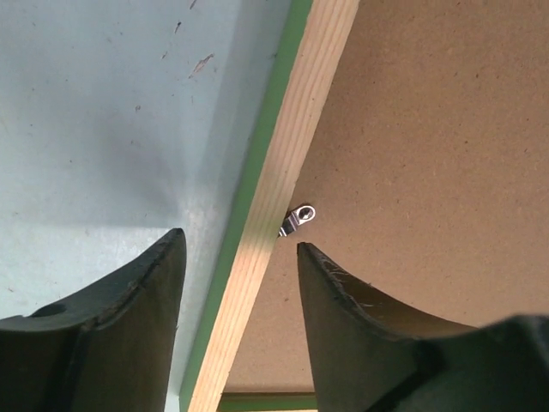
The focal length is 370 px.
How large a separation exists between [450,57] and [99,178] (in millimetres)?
146

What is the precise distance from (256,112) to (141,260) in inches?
2.78

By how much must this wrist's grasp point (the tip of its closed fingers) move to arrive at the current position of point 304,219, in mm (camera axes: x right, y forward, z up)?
(27, 17, 12)

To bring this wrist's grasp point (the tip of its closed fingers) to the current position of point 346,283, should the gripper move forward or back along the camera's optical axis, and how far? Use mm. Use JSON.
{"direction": "back", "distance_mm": 48}

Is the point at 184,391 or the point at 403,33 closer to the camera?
the point at 403,33

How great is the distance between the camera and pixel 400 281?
0.20m

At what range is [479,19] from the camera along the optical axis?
14.7 centimetres

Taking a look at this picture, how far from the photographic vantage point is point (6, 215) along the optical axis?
132mm

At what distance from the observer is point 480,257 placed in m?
0.21

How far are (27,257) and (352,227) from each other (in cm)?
14.2

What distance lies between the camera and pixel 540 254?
0.740 ft

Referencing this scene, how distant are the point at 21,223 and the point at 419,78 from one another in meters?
0.17

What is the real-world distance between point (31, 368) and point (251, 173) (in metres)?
0.11

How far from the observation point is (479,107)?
0.17 metres

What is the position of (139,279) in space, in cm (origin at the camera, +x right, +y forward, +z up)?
(-3.7, 9.8, -2.0)

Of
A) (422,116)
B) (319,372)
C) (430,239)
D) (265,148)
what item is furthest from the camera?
(430,239)

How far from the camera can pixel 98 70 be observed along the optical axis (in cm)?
12.1

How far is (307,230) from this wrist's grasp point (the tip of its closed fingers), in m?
0.04

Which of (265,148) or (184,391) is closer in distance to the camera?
(265,148)

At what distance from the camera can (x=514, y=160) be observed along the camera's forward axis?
0.606 ft

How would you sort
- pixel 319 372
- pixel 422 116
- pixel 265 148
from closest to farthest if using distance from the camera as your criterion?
pixel 319 372, pixel 265 148, pixel 422 116

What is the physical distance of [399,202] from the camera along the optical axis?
177 millimetres

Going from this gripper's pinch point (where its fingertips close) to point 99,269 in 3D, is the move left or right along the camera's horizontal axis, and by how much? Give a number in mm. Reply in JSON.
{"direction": "left", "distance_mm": 63}

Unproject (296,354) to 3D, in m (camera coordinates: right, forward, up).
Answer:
(0.012, 0.210, -0.084)

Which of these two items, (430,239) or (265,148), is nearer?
(265,148)

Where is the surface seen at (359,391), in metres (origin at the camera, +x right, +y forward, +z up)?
(0.018, 0.077, -0.038)

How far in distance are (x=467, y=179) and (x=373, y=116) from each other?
0.211 ft
